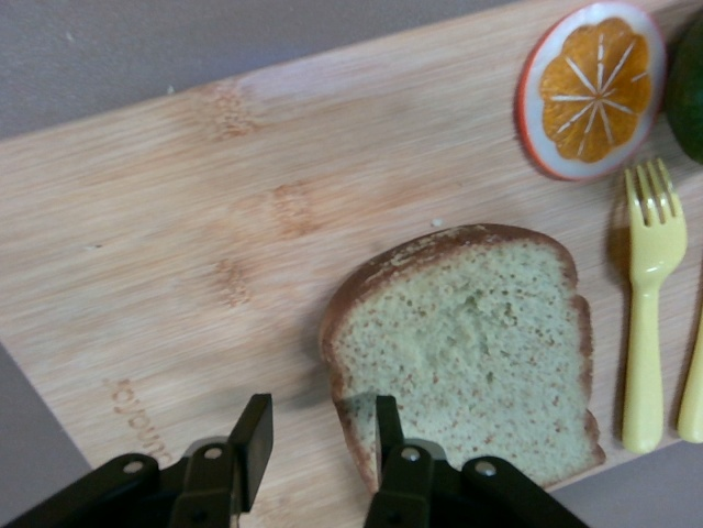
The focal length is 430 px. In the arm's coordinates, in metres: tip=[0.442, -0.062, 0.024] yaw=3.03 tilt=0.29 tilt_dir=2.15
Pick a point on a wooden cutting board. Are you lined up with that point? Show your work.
Wooden cutting board: pixel (183, 230)
Where the gripper would land: (320, 396)
Offset right in the image ≈ -0.044 m
Offset up in the image ≈ 0.075 m
Image right, in the arm's axes = (cos(yaw), sin(yaw)) = (cos(3.03), sin(3.03)) = (-0.994, 0.111)
Image up, in the arm's axes = (-sin(yaw), cos(yaw)) = (-0.111, -0.994)
Move = offset right × image right + offset up × image up = -0.044 × (-0.994, 0.111) + 0.075 × (-0.111, -0.994) = (0.035, -0.079) m
New position = tip + move = (0.442, -0.062) + (0.035, -0.079) = (0.477, -0.141) m
Length of the move = √(0.035² + (-0.079)²) = 0.086 m
Lined up (within 0.02 m)? 0.086 ≥ 0.02, so no
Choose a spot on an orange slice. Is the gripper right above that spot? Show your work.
Orange slice: pixel (591, 83)
Where the gripper would land: (320, 396)
Offset right in the image ≈ 0.098 m
Offset up in the image ≈ 0.121 m
Image right, in the arm's axes = (cos(yaw), sin(yaw)) = (cos(3.03), sin(3.03)) = (-0.994, 0.111)
Image up, in the arm's axes = (-sin(yaw), cos(yaw)) = (-0.111, -0.994)
Move = offset right × image right + offset up × image up = 0.098 × (-0.994, 0.111) + 0.121 × (-0.111, -0.994) = (-0.111, -0.109) m
New position = tip + move = (0.442, -0.062) + (-0.111, -0.109) = (0.331, -0.171) m
Length of the move = √((-0.111)² + (-0.109)²) = 0.156 m
Lined up (within 0.02 m)? 0.156 ≥ 0.02, so no
